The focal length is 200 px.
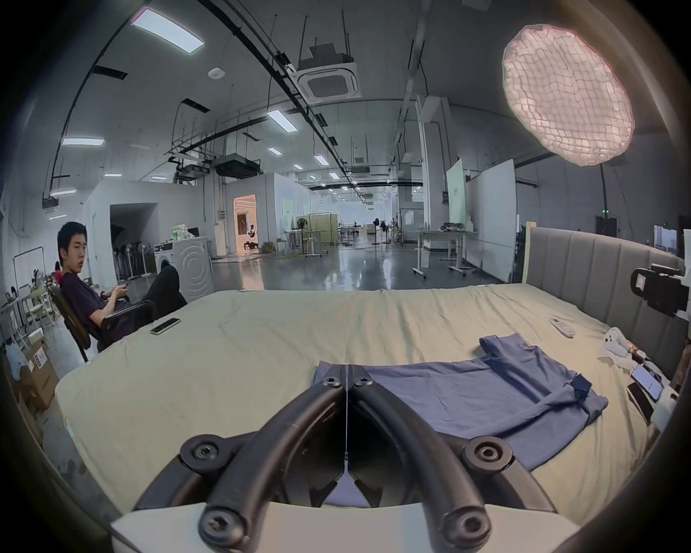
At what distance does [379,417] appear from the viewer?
6.6 cm

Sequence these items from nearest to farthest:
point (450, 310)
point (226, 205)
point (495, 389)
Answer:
point (495, 389) < point (450, 310) < point (226, 205)

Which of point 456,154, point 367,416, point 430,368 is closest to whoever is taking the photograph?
point 367,416

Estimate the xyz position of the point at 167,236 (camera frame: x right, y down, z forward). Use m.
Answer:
(-5.768, -1.333, 4.929)

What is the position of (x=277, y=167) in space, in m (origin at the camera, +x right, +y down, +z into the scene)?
(-2.683, -4.344, 7.065)

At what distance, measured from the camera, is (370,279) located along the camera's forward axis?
322.8 cm

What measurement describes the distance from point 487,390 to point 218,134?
6472 millimetres

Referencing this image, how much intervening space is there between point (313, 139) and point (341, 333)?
756.3cm

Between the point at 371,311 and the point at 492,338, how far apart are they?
0.46 meters

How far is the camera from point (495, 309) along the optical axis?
0.70 meters

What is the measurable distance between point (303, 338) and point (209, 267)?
2.48m

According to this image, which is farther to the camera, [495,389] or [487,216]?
[487,216]

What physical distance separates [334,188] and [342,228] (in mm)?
1569

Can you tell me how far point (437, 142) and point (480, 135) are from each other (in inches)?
93.94

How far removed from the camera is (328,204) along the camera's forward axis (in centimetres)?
722.9

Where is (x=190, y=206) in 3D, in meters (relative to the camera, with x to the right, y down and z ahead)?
(-5.618, -2.584, 5.759)

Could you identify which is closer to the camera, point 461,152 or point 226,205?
point 461,152

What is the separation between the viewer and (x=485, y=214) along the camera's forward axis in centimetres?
291.6

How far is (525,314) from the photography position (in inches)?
24.22

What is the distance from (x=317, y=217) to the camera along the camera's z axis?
683.9cm

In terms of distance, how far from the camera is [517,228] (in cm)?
203.8

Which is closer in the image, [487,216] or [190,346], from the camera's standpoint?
[190,346]

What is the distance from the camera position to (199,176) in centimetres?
567.6
